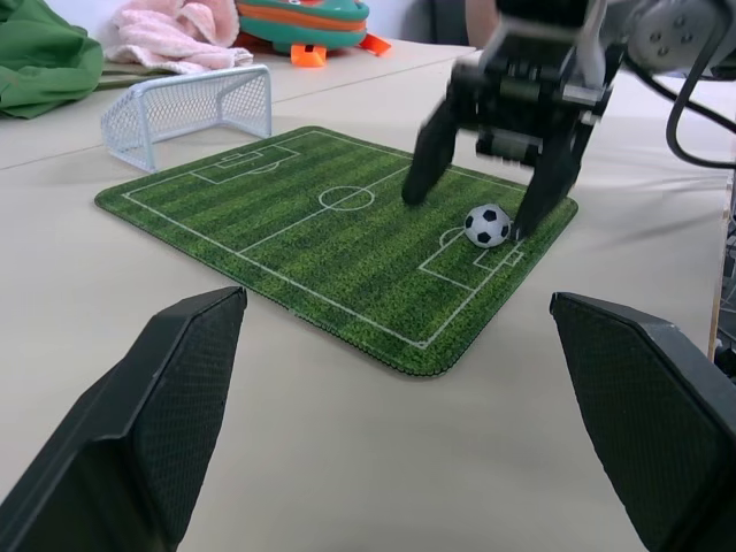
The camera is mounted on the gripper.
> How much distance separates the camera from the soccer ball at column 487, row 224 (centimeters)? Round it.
It's 24 cm away.
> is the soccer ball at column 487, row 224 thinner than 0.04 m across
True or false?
True
